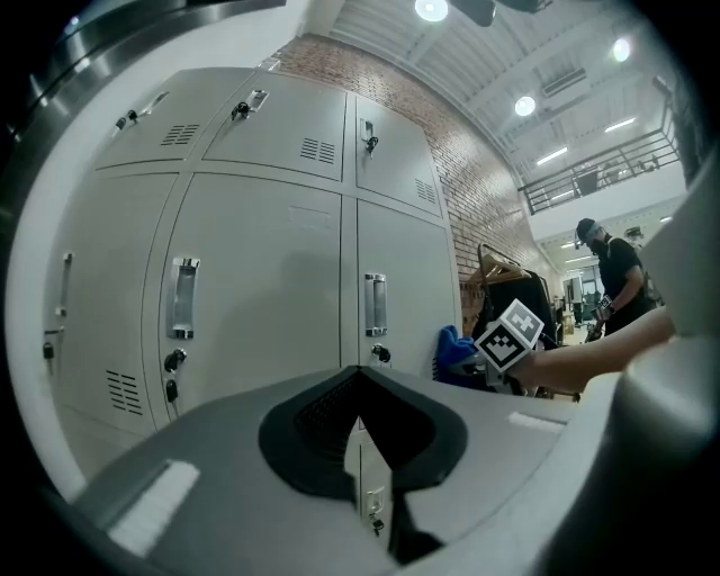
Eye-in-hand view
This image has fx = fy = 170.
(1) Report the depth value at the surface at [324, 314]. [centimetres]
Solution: It's 24.9 centimetres away.
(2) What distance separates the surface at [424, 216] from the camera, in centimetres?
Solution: Close to 38.7 centimetres.
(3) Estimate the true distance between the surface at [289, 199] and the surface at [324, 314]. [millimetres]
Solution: I get 194 millimetres.
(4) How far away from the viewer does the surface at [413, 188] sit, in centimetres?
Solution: Looks like 39.1 centimetres.
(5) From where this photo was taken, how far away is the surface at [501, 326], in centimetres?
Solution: Roughly 19.6 centimetres from the viewpoint.
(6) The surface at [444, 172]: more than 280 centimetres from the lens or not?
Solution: no
